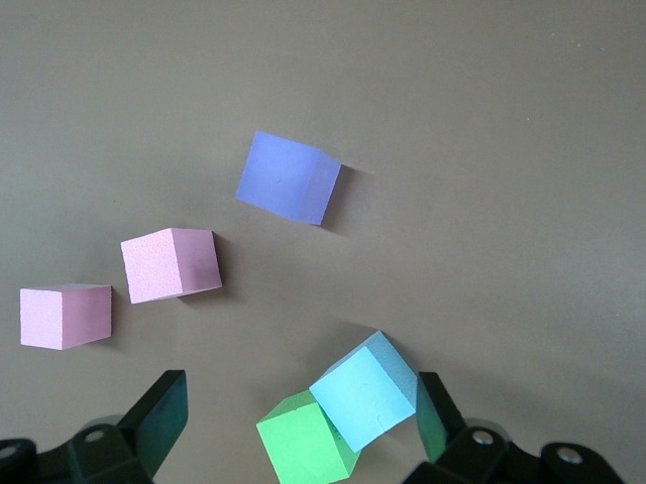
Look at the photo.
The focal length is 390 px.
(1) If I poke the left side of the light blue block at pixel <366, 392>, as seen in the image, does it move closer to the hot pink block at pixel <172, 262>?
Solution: no
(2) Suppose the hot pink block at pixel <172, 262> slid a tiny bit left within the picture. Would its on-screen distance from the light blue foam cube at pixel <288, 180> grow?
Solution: yes
